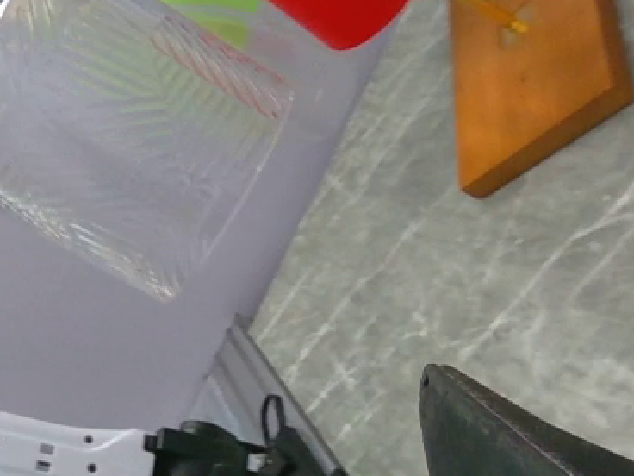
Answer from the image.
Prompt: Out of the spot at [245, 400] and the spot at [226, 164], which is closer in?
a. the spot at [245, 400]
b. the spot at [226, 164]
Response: b. the spot at [226, 164]

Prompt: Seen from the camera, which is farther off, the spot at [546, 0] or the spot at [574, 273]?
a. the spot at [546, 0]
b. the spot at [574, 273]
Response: a. the spot at [546, 0]

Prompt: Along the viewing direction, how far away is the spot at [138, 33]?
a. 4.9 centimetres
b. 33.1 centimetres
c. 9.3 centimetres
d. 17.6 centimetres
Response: d. 17.6 centimetres

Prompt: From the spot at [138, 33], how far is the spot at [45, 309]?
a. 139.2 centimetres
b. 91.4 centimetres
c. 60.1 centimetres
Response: c. 60.1 centimetres

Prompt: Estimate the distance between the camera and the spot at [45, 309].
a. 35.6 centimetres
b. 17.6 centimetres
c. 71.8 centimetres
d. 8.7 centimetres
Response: c. 71.8 centimetres

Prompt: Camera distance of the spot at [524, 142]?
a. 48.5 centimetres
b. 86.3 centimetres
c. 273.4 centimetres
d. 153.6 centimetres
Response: a. 48.5 centimetres

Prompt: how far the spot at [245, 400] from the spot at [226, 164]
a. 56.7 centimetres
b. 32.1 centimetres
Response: a. 56.7 centimetres

